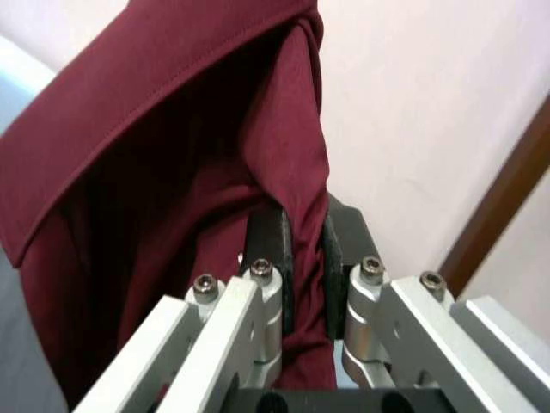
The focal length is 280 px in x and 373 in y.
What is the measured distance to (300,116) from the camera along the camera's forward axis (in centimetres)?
12.1

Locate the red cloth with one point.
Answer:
[172, 154]
